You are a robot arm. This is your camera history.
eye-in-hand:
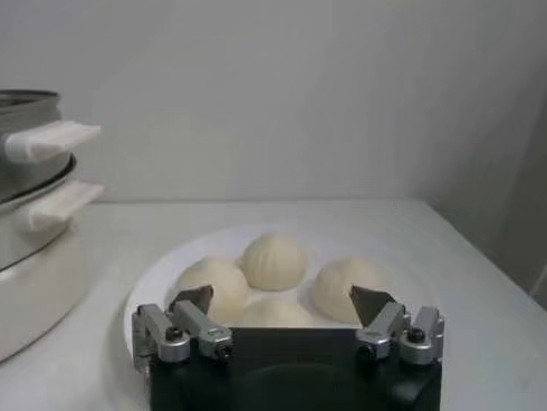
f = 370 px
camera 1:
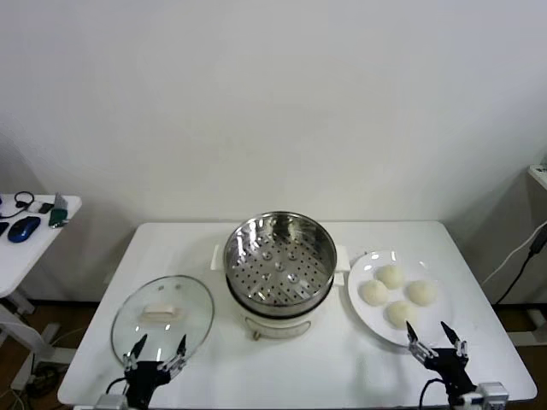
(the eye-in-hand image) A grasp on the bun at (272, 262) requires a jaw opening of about 3.0in.
